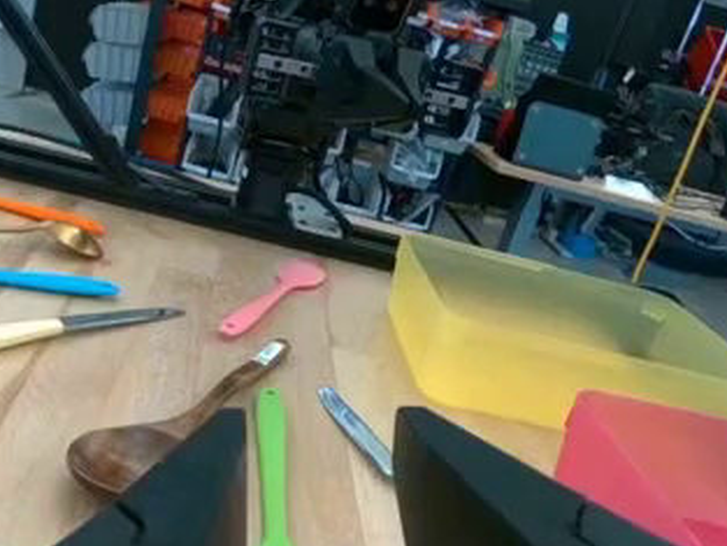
The z-distance from the camera to point [189, 489] is 2.9 inches.
For point [400, 147] versus point [40, 368], closer to the camera is point [40, 368].
Point [602, 428] sits 16.1 inches from the camera.
